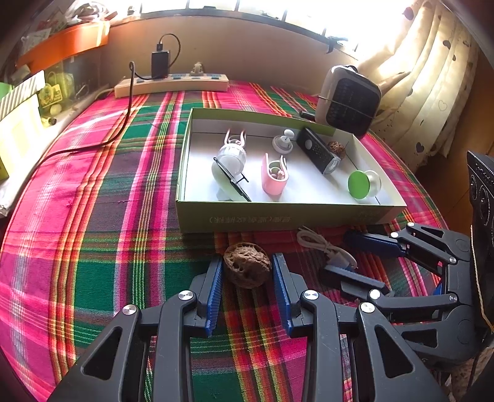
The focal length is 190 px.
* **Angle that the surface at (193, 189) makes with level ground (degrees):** 2 deg
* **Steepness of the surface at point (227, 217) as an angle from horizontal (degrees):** 90 deg
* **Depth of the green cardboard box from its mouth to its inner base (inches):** 1.4 inches
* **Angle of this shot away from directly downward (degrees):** 42 deg
